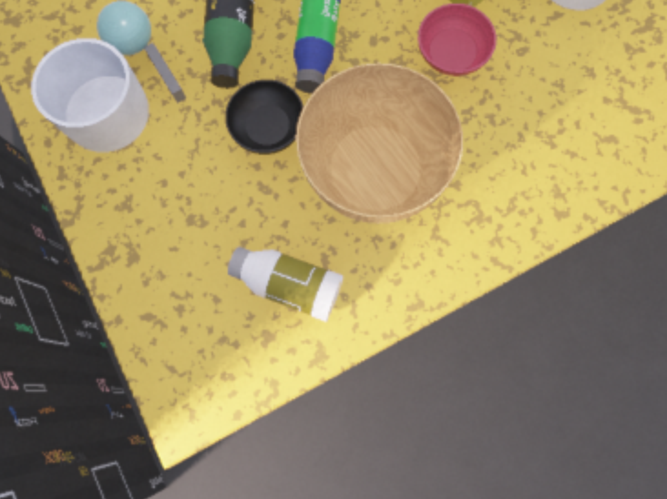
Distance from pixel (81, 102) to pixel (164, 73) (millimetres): 101
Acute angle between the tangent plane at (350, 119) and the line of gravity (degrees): 35
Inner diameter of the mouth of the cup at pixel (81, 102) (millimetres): 89
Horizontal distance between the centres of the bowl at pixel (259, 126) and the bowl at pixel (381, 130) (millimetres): 127
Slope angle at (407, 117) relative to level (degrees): 58
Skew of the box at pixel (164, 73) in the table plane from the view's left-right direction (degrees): 58
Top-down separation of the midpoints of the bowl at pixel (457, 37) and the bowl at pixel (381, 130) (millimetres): 162
